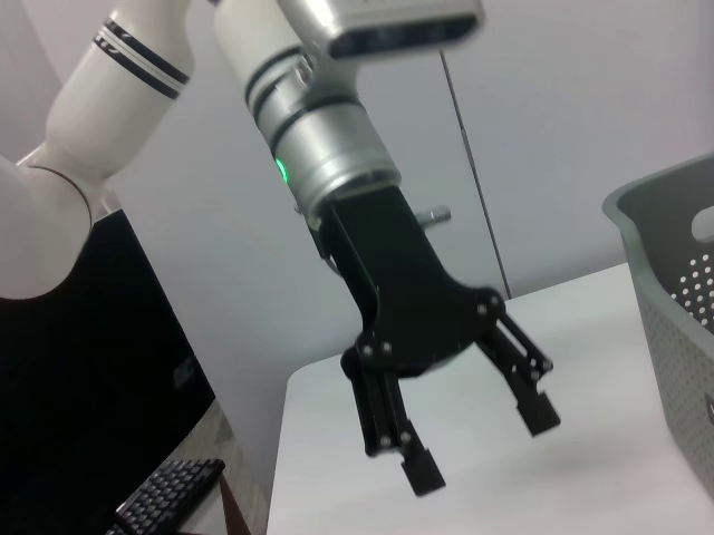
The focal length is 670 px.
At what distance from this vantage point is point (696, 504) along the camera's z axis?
1.475 feet

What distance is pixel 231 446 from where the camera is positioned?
213.2 centimetres

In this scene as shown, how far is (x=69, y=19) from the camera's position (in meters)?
0.705

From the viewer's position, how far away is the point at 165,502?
0.993 meters

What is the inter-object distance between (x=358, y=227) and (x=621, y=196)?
8.14 inches

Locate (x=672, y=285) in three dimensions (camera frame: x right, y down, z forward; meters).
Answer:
(0.232, 0.010, 0.512)

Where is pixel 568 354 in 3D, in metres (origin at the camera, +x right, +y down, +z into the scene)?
(0.198, 0.080, 0.656)

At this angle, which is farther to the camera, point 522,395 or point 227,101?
point 227,101

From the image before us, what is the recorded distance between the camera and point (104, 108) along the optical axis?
0.471 metres

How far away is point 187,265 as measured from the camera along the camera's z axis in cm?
82.0

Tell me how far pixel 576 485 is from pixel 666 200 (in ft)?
0.717

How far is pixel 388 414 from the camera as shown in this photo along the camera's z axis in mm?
358

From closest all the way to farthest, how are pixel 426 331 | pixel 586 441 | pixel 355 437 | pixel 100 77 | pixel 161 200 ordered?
pixel 426 331 < pixel 100 77 < pixel 586 441 < pixel 355 437 < pixel 161 200

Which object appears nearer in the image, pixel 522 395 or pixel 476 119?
pixel 522 395

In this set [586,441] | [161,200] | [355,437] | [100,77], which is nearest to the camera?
[100,77]

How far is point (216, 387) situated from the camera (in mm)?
889

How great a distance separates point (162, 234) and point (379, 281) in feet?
1.665

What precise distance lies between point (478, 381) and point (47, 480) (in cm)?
51.1

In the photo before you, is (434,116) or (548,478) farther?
(434,116)

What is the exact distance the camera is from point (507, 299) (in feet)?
2.745

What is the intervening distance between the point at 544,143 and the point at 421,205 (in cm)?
15.3

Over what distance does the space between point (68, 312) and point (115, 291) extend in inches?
3.02

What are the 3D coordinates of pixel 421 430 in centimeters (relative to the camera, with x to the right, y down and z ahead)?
(5.3, 14.8, 62.9)
